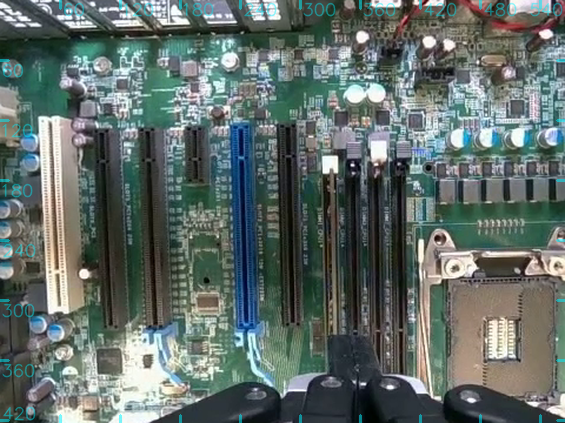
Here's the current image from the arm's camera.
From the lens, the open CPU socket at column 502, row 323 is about eight inches away.
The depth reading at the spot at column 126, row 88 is eight inches.
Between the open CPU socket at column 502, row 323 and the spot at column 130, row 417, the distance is seven inches.
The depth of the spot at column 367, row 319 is eight inches.
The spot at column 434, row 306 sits eight inches from the camera.
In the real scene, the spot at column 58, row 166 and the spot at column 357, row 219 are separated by five inches, point to point.
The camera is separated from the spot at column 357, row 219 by eight inches.
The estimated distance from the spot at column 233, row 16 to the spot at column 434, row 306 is six inches.
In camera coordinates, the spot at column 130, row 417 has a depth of nine inches.
